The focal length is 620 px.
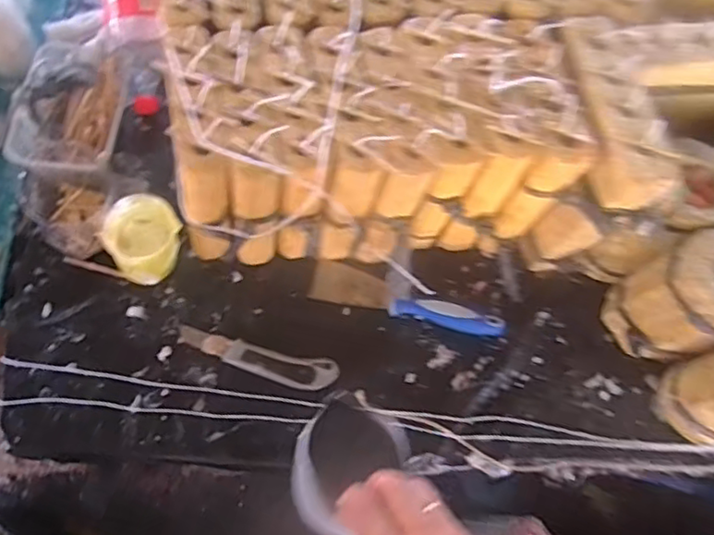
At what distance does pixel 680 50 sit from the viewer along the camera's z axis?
625 millimetres

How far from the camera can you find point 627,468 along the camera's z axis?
72.5 cm

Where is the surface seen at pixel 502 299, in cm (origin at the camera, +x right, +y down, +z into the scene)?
(16.1, 3.6, 75.0)

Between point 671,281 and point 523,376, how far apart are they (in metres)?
0.17

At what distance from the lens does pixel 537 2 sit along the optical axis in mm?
631

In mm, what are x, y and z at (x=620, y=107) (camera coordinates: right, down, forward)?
(228, -144, 591)

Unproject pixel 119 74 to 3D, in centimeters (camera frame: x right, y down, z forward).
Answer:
(-28.7, -23.4, 70.0)

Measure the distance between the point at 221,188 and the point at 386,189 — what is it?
0.16m

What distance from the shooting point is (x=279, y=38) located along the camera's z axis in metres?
0.57

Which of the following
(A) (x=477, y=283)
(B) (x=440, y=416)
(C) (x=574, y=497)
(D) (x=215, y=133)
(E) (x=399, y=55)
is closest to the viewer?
(D) (x=215, y=133)

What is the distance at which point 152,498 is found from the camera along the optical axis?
4.293ft

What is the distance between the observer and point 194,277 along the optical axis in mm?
699

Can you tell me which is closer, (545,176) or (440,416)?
(545,176)

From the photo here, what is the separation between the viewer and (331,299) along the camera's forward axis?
717mm

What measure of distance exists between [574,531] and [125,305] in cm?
117.8

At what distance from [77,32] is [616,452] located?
0.81m

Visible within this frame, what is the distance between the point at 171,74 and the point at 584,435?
0.56m

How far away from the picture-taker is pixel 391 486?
17.02 inches

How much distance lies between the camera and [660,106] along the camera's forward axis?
0.69m

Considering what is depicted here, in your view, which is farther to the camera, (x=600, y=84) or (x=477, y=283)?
(x=477, y=283)

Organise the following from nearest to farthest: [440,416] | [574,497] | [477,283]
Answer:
[440,416] < [477,283] < [574,497]

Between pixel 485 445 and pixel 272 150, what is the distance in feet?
1.28

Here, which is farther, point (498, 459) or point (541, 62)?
point (498, 459)
